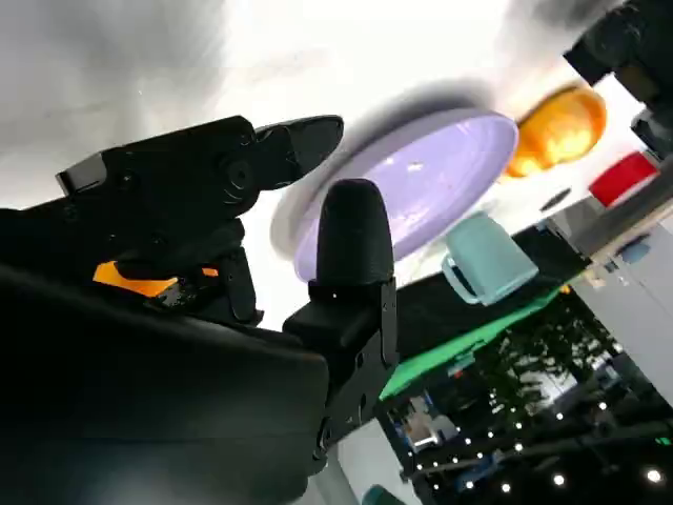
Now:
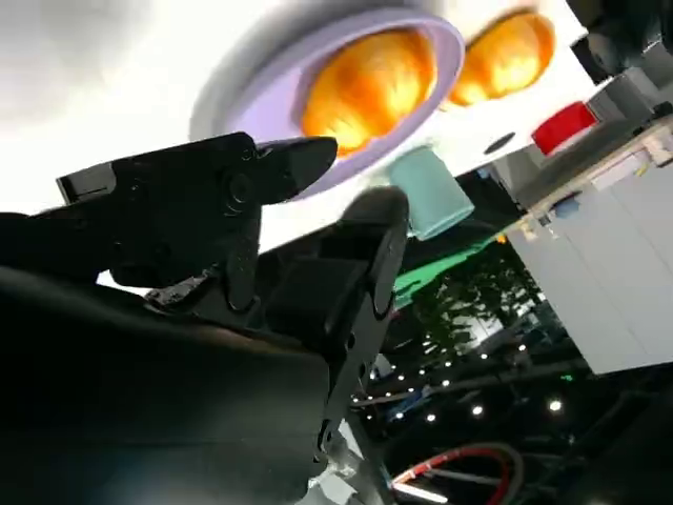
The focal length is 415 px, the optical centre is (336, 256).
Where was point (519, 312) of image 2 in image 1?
[595, 366]
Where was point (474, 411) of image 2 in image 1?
[555, 481]
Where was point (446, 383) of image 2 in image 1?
[519, 448]
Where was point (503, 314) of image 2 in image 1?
[576, 368]
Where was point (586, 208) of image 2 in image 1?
[656, 252]
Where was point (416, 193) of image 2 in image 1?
[477, 258]
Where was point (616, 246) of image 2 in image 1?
out of view
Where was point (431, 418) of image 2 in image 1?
[506, 488]
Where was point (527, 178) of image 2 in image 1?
[586, 224]
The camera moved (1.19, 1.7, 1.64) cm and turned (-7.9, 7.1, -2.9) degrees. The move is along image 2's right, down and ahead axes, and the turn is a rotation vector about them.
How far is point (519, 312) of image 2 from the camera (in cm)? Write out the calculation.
In image 1: (595, 366)
Lens distortion: small
Without the rotation = (595, 366) rotated by (7.9, -7.1, 2.9) degrees = (519, 312)
Parallax in x = 519 - 519 = 0 px, too small to triangulate
Depth ≈ 419.4 cm
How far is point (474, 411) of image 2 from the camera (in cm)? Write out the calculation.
In image 1: (555, 481)
Lens distortion: small
Without the rotation = (555, 481) rotated by (7.9, -7.1, 2.9) degrees = (473, 411)
Parallax in x = 473 - 474 = -1 px, too small to triangulate
Depth ≈ 451.5 cm
